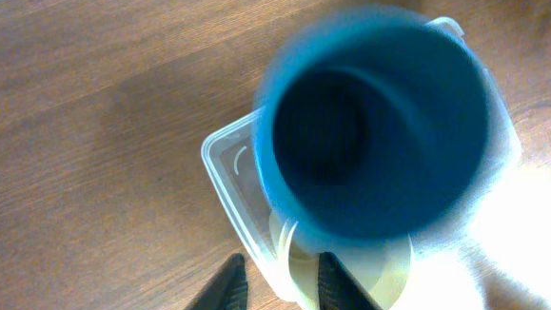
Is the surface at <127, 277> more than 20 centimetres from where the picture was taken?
yes

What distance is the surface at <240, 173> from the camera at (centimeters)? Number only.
40.1

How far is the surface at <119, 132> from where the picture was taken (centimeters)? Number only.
39.1

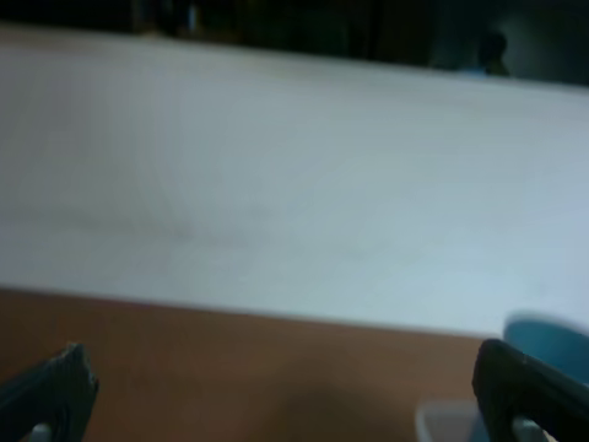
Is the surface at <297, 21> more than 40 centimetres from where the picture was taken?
yes

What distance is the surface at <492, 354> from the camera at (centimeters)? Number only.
8.9

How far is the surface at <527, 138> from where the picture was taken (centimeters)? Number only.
55.3

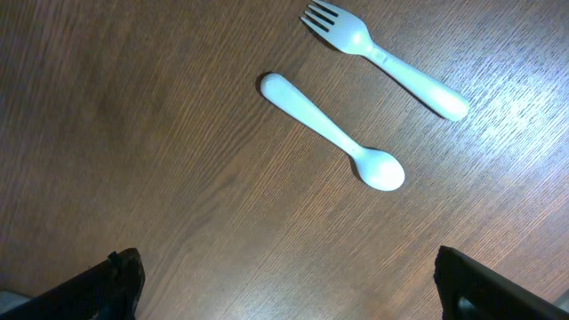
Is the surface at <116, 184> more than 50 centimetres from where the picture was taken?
no

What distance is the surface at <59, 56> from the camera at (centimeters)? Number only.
23.8

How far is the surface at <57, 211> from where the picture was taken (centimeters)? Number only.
28.8

